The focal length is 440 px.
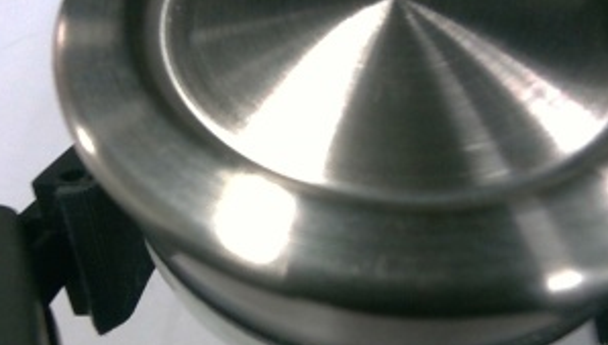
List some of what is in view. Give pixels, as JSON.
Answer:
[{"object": "metal lid", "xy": [407, 109]}, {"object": "glass jar", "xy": [341, 315]}]

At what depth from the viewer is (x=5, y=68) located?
0.981ft

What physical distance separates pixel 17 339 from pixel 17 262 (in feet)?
0.045

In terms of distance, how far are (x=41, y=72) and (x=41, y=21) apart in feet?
0.170

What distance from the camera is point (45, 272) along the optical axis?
0.075 meters

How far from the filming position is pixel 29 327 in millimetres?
57

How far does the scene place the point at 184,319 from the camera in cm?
21.6

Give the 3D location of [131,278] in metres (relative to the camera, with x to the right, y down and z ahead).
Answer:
(-0.033, 0.020, 0.086)

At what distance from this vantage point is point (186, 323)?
0.705ft

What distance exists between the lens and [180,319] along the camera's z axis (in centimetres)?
21.6

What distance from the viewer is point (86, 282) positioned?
0.262 ft

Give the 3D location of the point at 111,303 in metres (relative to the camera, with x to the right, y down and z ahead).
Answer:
(-0.035, 0.024, 0.084)

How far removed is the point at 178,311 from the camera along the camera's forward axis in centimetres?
21.8
